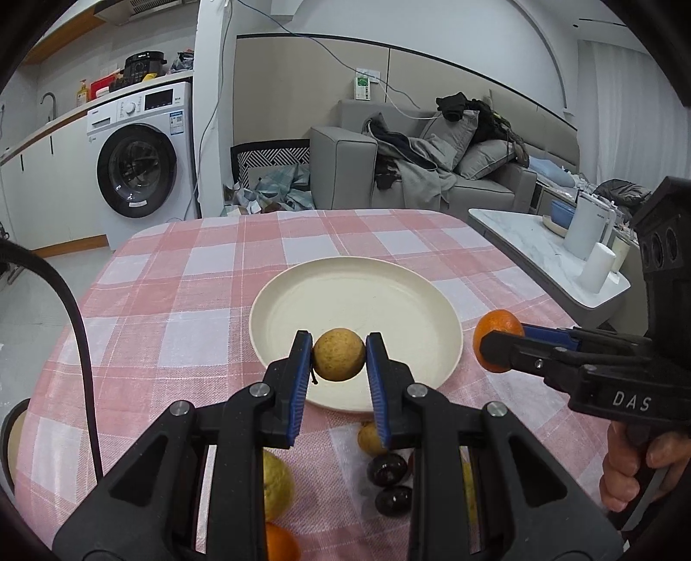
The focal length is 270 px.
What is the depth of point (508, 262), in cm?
39.8
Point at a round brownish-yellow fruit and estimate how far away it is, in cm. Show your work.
Position in the image: (337, 354)
Edge pixels: (339, 327), (339, 382)
Size in the image = 382 - 327 = 55 px
True size ≈ 2.5 cm
Depth = focal length · true size / size in the image = 270 · 2.5 / 55 = 12.3 cm
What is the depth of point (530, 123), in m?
1.855
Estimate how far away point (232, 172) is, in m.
1.532
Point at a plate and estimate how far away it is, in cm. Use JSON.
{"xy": [448, 327], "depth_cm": 24.0}
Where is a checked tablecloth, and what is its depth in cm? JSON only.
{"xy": [172, 311], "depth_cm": 25.5}
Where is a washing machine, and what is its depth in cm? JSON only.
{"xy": [142, 163], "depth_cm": 105.8}
